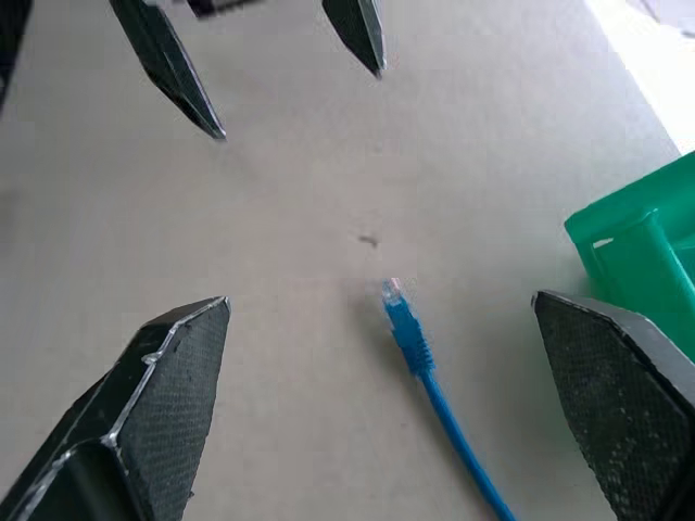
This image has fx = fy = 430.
Report the depth value at the plug @ (396, 308). (Unit: millimetres) Format: JSON
=> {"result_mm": 183}
Which one is more in the foreground, the spot at pixel (376, 472) or the spot at pixel (514, 250)? Format: JSON
=> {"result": "spot at pixel (376, 472)"}
Farther one, the spot at pixel (618, 428) or the spot at pixel (203, 104)? Format: JSON
=> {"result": "spot at pixel (203, 104)"}
Tell me whether the spot at pixel (528, 193) is closer to the camera than the spot at pixel (484, 38). Format: JSON
=> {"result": true}
